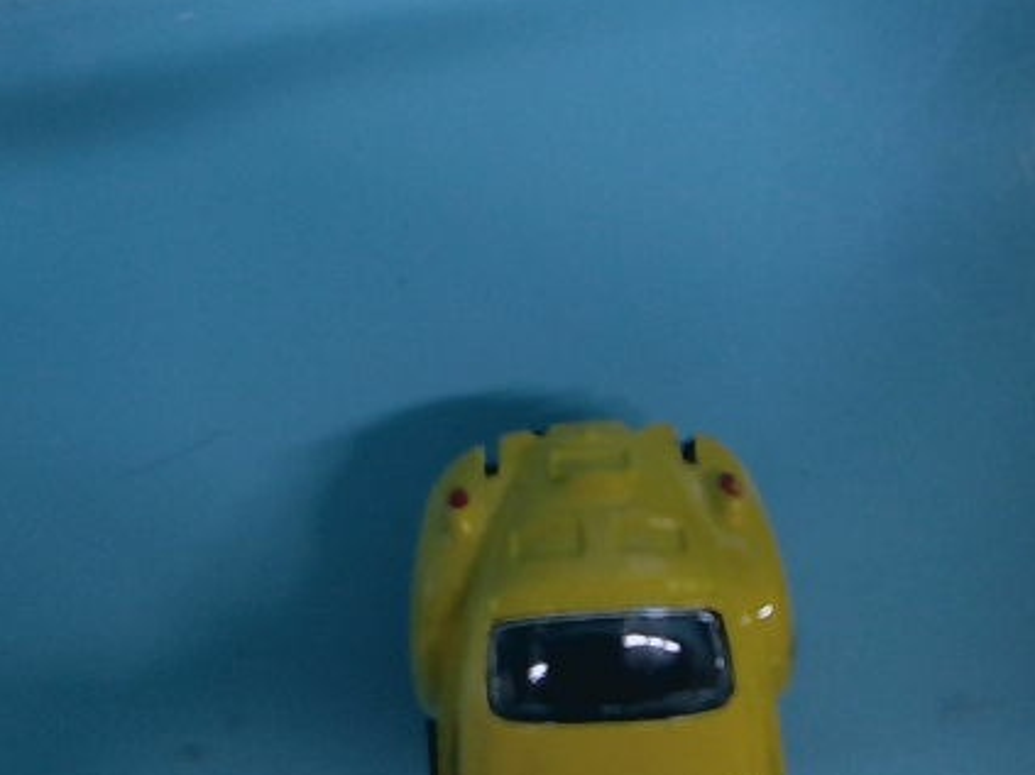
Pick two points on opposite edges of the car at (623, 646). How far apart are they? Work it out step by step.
Real span ≈ 4.3 cm
Edge pixels: (412, 646), (793, 646)
Apparent span = 793 − 412 = 381 px
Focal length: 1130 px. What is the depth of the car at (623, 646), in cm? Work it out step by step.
Depth = focal length × real span ÷ apparent span = 1130 × 4.3 ÷ 381 = 12.8 cm
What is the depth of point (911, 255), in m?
0.161
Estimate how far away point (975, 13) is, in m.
0.156
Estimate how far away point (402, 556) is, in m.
0.168
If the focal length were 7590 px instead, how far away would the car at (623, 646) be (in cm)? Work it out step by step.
Depth = focal length × real span ÷ apparent span = 7590 × 4.3 ÷ 381 = 85.7 cm
